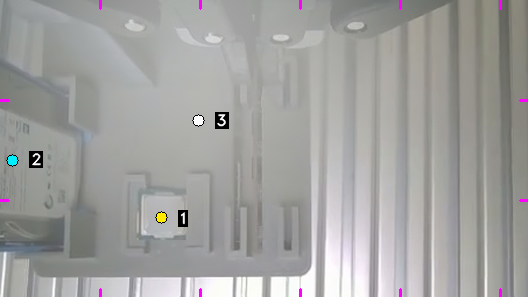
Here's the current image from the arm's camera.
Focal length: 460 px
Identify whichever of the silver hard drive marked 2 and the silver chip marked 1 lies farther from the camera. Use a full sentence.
Of the silver hard drive marked 2 and the silver chip marked 1, the more distant from the viewpoint is the silver chip.

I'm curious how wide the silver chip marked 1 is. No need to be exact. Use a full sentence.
A gripper closing on the silver chip marked 1 needs an opening of about 0.03 m.

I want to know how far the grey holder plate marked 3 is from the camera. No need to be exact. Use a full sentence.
The grey holder plate marked 3 sits 0.35 m from the camera.

